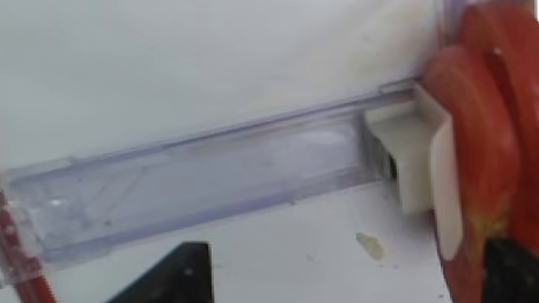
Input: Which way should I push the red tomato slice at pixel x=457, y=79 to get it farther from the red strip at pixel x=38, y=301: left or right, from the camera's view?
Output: Right.
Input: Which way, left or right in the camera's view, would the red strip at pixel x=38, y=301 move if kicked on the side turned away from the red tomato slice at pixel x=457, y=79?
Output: Right.
